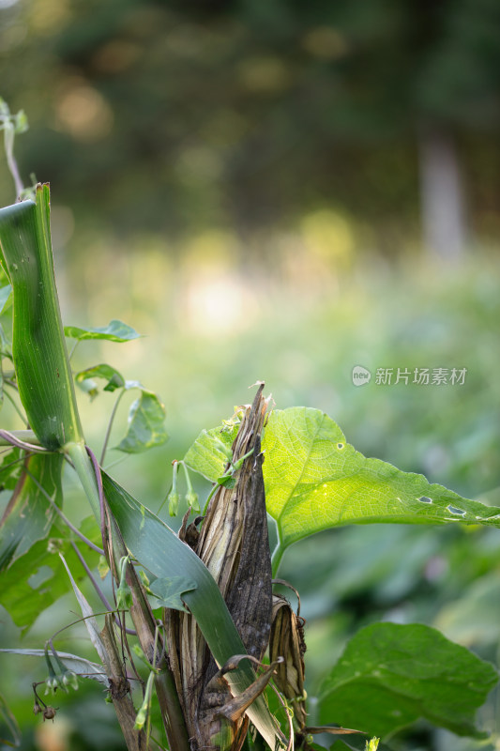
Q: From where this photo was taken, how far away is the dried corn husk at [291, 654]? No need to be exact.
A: 62 cm
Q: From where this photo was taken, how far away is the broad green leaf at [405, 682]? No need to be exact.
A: 77 cm
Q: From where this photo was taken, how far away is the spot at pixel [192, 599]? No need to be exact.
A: 55 cm
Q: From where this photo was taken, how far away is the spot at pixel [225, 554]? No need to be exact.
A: 58 cm
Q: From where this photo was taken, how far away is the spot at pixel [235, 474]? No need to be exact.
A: 58 cm
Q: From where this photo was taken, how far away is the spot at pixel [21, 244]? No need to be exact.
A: 57 cm
